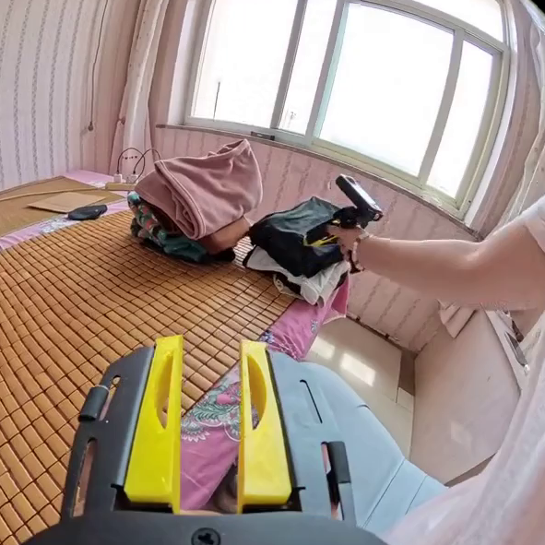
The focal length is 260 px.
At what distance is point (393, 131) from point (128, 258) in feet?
6.020

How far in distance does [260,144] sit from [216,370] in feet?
5.619

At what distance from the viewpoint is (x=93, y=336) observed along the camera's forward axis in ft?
1.462

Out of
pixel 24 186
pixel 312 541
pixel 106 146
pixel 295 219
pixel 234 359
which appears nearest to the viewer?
pixel 312 541

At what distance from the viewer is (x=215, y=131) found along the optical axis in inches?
72.08

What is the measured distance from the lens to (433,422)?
3.602 ft

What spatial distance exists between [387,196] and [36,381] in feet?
6.136

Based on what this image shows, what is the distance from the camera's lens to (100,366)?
39.0 centimetres

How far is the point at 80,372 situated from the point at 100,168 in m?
2.197

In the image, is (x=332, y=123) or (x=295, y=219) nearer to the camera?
(x=295, y=219)

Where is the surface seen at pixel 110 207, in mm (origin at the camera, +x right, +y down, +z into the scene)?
(-751, -351, 1093)

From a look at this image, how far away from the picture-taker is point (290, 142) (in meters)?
1.851

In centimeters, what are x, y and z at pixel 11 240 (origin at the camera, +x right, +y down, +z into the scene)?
(-96.1, -19.9, 67.2)

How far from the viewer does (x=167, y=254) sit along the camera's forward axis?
0.818m

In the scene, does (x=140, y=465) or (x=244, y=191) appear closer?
(x=140, y=465)

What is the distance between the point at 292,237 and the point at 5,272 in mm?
896

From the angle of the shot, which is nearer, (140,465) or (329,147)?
(140,465)

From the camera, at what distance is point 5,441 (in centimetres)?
19.3

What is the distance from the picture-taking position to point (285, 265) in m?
0.807

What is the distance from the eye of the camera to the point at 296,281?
79.7cm

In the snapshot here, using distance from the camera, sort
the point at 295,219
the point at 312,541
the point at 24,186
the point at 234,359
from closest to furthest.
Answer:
the point at 312,541 < the point at 234,359 < the point at 295,219 < the point at 24,186

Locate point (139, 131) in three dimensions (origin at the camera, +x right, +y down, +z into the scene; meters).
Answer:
(-0.998, -1.225, 1.845)

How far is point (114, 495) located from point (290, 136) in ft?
6.857
